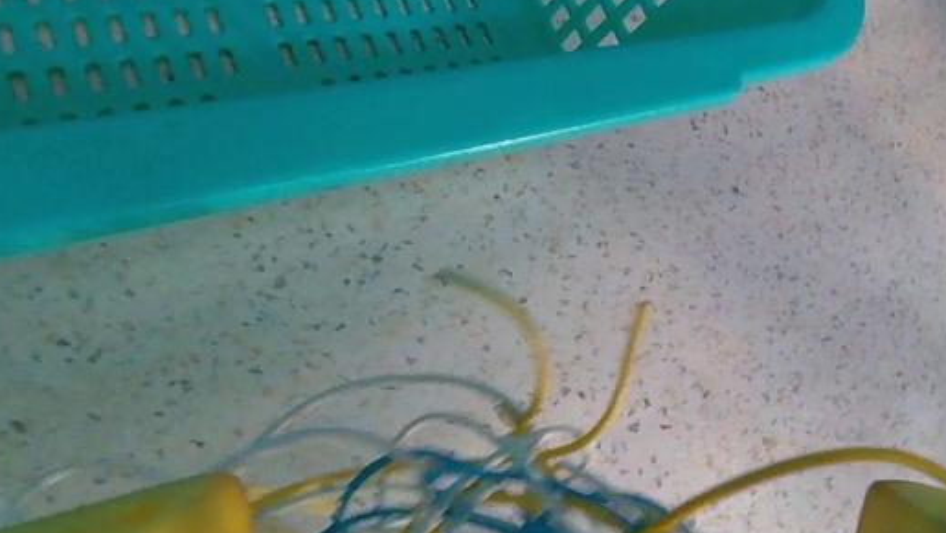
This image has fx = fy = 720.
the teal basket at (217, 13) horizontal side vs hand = Left.
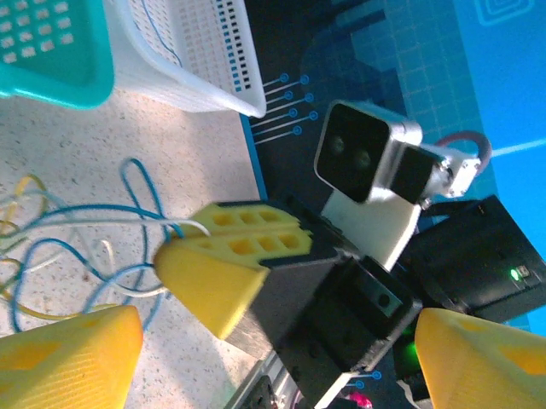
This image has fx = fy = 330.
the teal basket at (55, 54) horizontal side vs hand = Left.
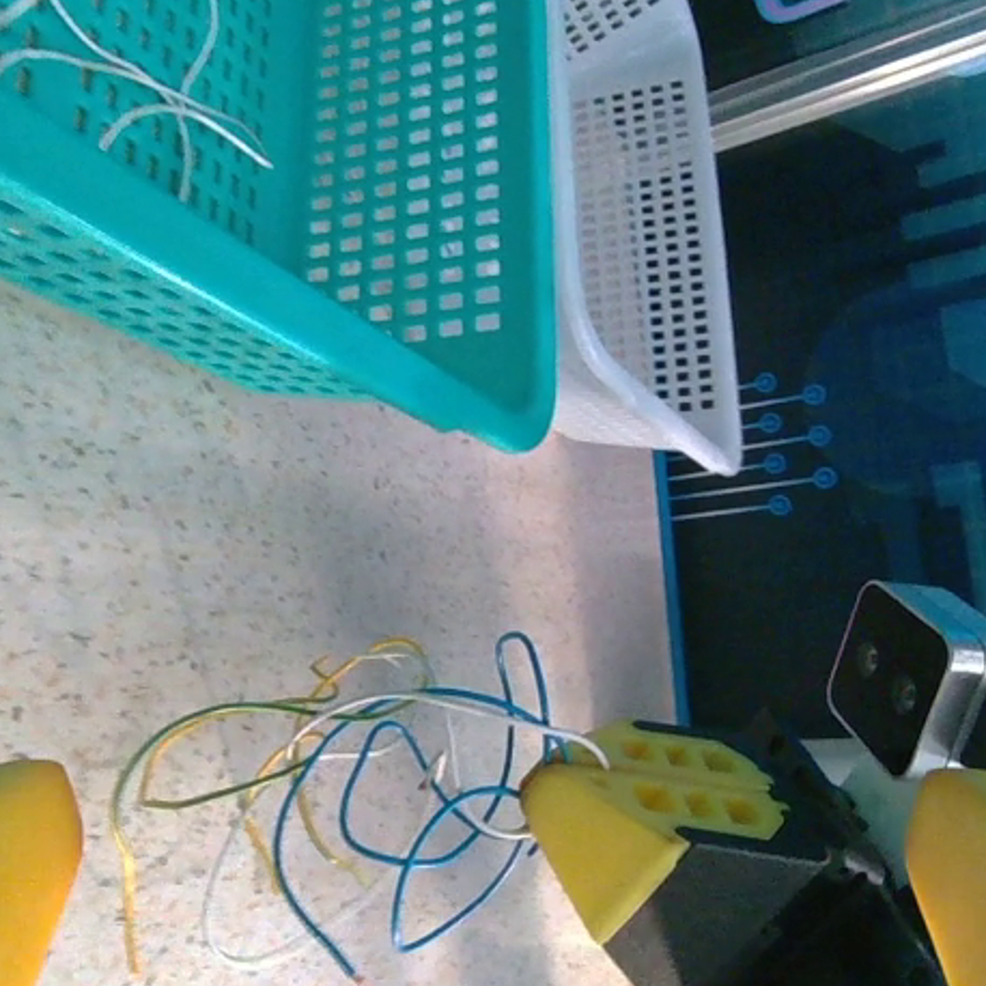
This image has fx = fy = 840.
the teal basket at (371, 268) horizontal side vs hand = Left.
